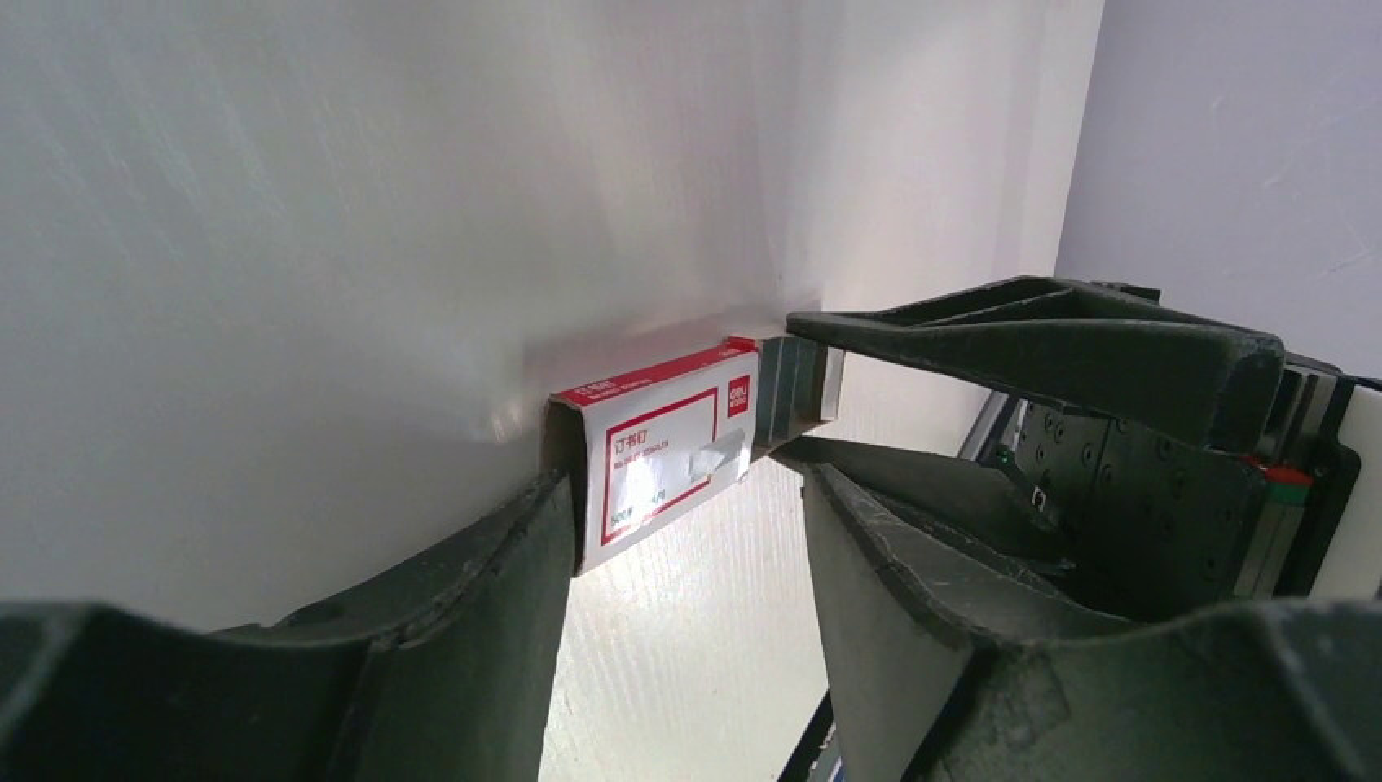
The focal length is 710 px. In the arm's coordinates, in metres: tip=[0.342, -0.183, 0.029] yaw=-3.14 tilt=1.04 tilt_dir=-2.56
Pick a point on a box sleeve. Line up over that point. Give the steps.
Box sleeve: pixel (660, 460)
Spot straight below the gripper: (632, 460)
Error right in the picture ≈ 0.010 m
Error up in the picture ≈ -0.004 m
Picture right, in the arm's axes = (cos(yaw), sin(yaw)) = (cos(-3.14), sin(-3.14)) = (-1.000, -0.002)
Picture up, in the arm's axes = (-sin(yaw), cos(yaw)) = (0.002, -1.000)
Move = error right × picture right + error up × picture up = 0.010 × (-1.000, -0.002) + (-0.004) × (0.002, -1.000) = (-0.010, 0.004) m
Goal = tip + move = (0.342, -0.183) + (-0.010, 0.004) = (0.332, -0.179) m
Distance to move = √((-0.010)² + 0.004²) = 0.011 m
Lined up already (within 0.02 m)? 0.011 < 0.02, so yes
